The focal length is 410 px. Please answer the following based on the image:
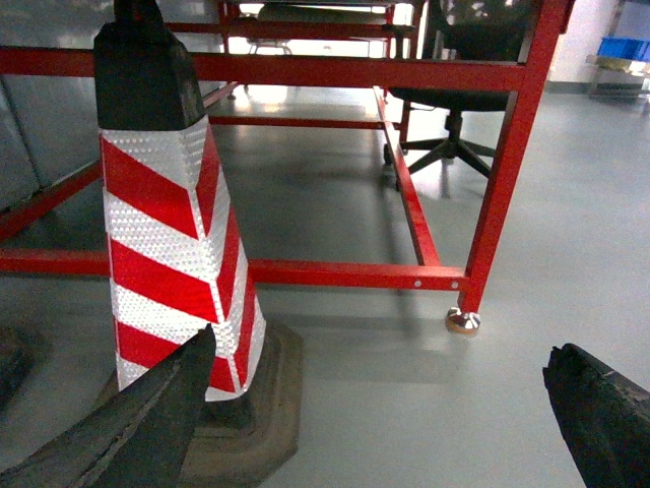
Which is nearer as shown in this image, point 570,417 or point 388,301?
point 570,417

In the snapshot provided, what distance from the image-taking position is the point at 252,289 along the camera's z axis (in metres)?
0.71

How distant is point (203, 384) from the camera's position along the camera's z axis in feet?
0.34

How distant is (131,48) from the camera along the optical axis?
1.440ft

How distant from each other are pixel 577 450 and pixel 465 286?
0.82 m

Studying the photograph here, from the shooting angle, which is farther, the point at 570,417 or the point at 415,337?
the point at 415,337

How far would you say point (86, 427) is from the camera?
0.228ft

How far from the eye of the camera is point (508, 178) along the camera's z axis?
73.9 cm

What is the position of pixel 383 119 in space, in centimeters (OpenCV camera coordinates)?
(25.7, -67.1, 205.4)

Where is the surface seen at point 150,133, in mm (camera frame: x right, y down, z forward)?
(-209, -136, 466)

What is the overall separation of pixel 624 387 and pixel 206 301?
53.2 cm

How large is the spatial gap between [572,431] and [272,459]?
628 mm

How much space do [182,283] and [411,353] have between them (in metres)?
0.53

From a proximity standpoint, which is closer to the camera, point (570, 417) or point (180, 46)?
point (570, 417)

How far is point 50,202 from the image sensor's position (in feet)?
3.84

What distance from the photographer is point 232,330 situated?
1.948 feet

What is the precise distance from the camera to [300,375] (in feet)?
2.54
